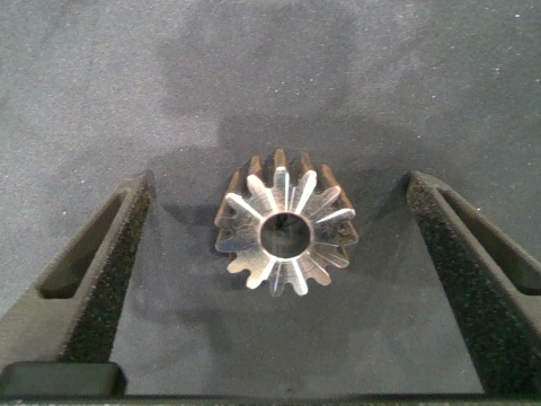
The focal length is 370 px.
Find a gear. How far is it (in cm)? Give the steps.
Location: (287, 231)
Edge pixels: (223, 199), (344, 247)
Size in the image = sqrt((344 - 223)**2 + (247 - 199)**2) = 130 px
True size ~ 4.0 cm
Depth = focal length * true size / size in the image = 370 * 4.0 / 130 = 11.4 cm
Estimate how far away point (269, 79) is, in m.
0.116
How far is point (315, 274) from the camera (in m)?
0.112
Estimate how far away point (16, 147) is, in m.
0.131
